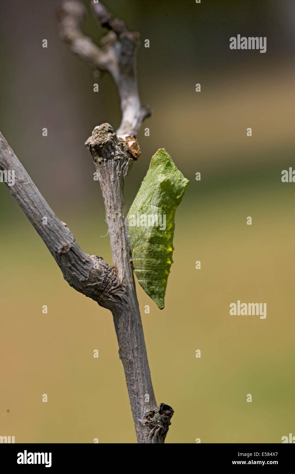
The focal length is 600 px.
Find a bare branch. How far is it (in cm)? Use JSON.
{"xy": [128, 308], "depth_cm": 11.1}
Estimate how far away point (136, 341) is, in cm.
11.1
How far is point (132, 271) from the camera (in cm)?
11.6
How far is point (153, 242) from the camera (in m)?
0.113
